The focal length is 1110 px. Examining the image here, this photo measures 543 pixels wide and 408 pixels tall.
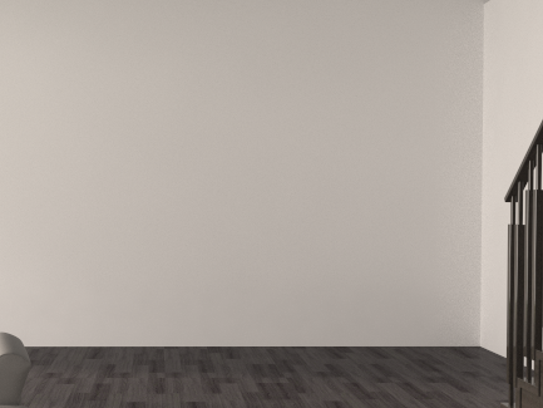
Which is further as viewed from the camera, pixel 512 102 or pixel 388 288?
pixel 388 288

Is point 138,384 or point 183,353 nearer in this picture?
point 138,384

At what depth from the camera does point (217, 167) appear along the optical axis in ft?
31.3

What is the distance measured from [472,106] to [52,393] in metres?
4.63

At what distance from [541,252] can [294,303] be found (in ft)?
14.3

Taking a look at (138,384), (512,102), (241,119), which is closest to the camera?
(138,384)

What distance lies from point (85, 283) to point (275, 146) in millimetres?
1993

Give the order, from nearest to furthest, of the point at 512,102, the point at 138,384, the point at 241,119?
1. the point at 138,384
2. the point at 512,102
3. the point at 241,119

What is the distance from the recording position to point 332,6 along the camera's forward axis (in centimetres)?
963

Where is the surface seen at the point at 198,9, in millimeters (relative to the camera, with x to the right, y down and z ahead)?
(-624, -1665, 9515)

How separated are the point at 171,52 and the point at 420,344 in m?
3.33

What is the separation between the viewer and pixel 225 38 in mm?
9535

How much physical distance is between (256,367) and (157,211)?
184cm

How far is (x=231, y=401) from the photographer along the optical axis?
688 centimetres

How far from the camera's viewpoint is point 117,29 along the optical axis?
944 centimetres

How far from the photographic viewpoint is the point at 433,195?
31.9 ft

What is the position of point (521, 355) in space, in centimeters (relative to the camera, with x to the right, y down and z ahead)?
(128, 78, 571)

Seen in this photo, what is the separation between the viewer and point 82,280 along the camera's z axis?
9.41 meters

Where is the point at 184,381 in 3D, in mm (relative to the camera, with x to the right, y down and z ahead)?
(-596, 1217, 7643)

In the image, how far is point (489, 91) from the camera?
9567 millimetres

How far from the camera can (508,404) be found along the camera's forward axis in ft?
19.2

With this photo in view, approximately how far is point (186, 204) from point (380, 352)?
2065mm
